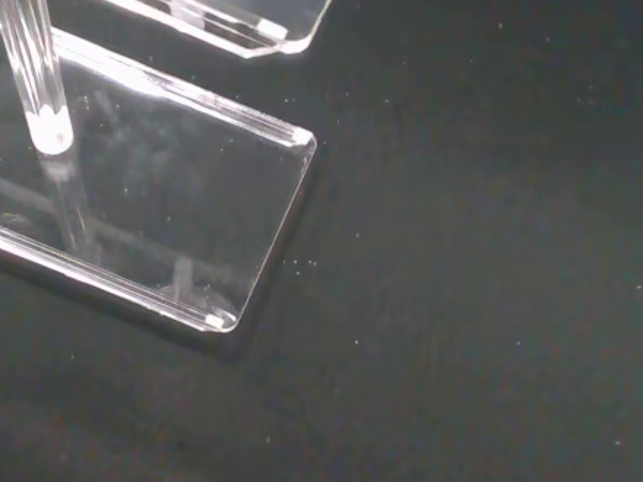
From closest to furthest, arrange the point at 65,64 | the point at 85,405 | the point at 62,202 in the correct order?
the point at 85,405, the point at 62,202, the point at 65,64

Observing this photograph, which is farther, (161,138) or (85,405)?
(161,138)

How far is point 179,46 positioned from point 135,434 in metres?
0.170

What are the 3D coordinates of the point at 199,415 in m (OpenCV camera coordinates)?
(-0.045, 0.064, 0.325)

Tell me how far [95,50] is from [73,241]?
8.9 cm

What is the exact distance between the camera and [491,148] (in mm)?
388

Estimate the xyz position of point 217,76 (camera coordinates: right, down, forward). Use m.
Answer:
(-0.045, -0.071, 0.383)

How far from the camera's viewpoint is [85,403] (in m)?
0.320

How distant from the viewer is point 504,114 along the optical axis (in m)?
0.396

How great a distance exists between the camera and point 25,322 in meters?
0.329

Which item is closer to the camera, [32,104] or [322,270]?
[32,104]

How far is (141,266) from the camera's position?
1.122 feet

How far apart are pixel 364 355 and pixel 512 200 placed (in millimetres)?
95

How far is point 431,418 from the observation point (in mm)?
337

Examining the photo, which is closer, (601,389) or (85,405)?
(85,405)

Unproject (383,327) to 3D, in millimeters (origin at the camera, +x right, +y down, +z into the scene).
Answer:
(24, 34, 349)

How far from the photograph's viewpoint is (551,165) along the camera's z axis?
1.276 ft

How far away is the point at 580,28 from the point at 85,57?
0.225 m

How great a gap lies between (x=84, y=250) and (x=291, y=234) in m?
0.082

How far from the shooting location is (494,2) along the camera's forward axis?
16.55 inches

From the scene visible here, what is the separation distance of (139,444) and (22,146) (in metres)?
0.129

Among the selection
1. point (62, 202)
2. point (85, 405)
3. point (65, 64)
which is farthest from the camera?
point (65, 64)

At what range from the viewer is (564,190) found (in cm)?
38.5
